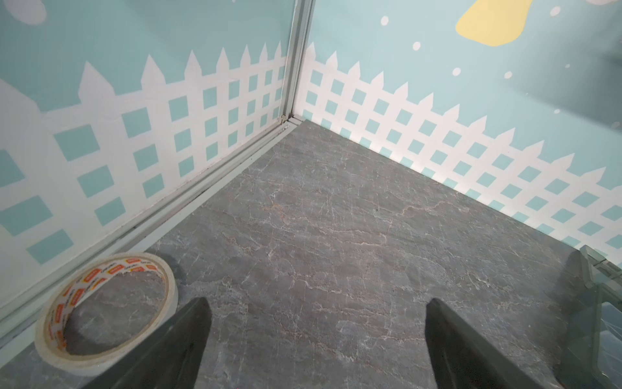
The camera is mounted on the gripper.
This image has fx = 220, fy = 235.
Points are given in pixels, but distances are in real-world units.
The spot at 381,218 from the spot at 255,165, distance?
approx. 24.6 centimeters
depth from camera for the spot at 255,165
approx. 39.9 centimeters
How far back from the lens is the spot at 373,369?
approx. 22.5 centimeters
